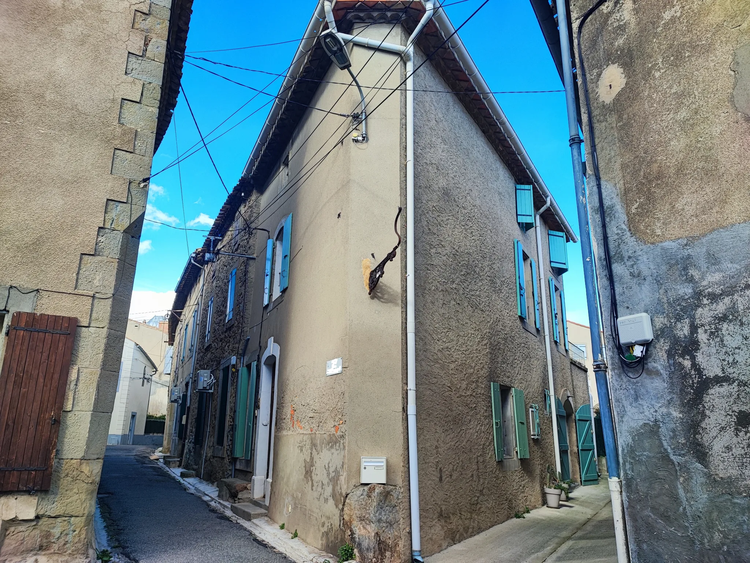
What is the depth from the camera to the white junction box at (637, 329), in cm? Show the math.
Edge pixels: (618, 331), (651, 326)
Real span across the view ≈ 23.2 cm
Span in pixels = sqrt((651 - 618)^2 + (331 - 326)^2) = 33 px
Focal length ≈ 520 px
Distance = focal length * real span / span in pixels = 520 * 23.2 / 33 = 365.6 cm
